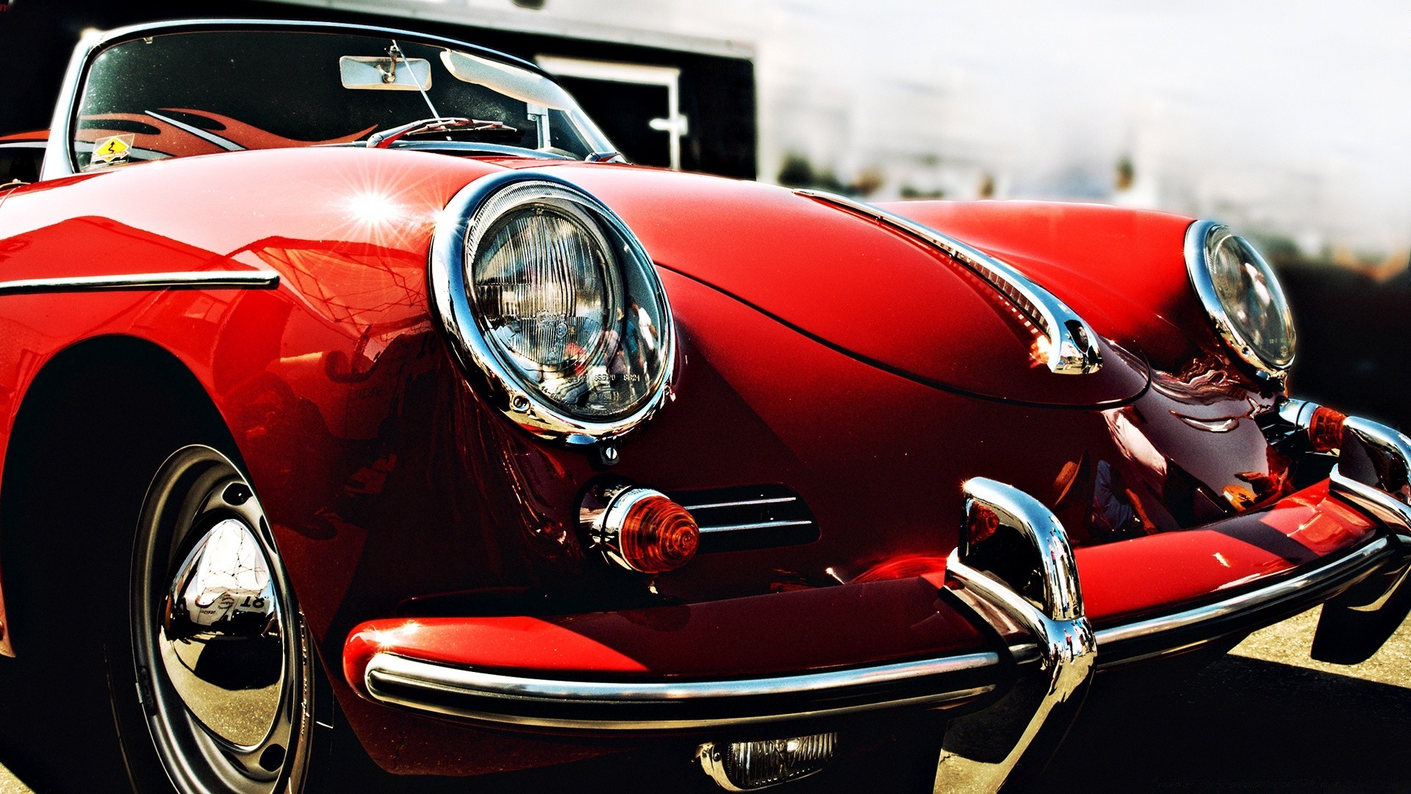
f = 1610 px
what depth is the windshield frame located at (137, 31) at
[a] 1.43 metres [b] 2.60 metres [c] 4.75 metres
[b] 2.60 metres
